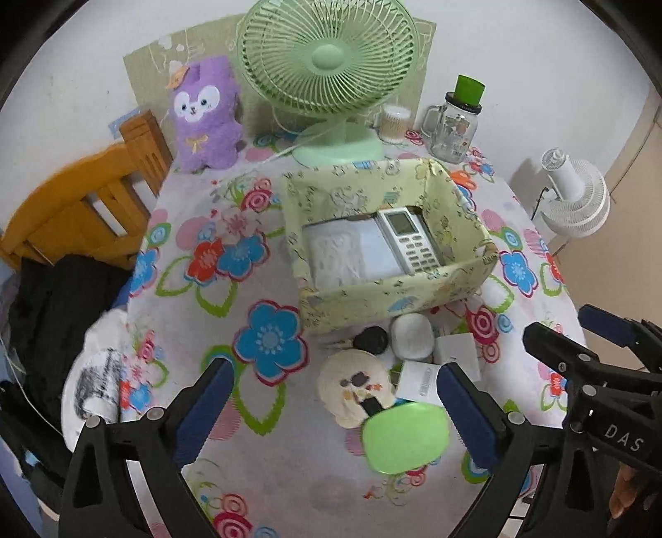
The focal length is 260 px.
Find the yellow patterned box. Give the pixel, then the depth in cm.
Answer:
(384, 298), 21.0 cm

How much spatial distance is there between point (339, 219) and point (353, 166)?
0.086 metres

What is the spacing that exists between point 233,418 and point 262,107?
526 mm

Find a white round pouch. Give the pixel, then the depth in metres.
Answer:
(412, 336), 0.255 metres

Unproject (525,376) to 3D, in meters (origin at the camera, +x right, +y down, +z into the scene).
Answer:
(0.250, 0.114, 0.248)

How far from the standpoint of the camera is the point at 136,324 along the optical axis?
0.866 feet

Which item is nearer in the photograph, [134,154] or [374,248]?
[374,248]

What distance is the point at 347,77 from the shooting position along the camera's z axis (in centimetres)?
21.5

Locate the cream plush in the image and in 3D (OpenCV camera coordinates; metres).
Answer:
(355,387), at (0.022, 0.097, 0.239)

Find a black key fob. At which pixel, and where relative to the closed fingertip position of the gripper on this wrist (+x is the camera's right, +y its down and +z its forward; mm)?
(371,339), offset (41, 20, 137)

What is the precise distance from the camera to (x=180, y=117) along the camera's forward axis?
0.301 m

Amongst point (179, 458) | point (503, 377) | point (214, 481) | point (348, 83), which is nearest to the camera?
point (179, 458)

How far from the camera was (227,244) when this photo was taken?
12.70 inches

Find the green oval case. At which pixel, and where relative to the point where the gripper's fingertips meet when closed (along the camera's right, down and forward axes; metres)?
(406,438), offset (0.073, 0.115, 0.085)

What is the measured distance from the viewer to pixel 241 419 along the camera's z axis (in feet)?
0.743

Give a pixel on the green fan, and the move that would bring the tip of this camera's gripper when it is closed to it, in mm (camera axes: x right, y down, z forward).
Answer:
(328,70), offset (-5, -276, 72)

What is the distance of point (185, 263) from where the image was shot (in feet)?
1.011

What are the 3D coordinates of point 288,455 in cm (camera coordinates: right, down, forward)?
(-4.5, 16.6, 21.3)

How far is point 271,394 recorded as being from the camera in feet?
0.789

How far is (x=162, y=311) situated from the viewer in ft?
0.900

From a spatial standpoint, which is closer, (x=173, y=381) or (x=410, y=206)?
(x=173, y=381)

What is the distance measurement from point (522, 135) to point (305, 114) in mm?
673

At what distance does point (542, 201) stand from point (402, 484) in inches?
31.92
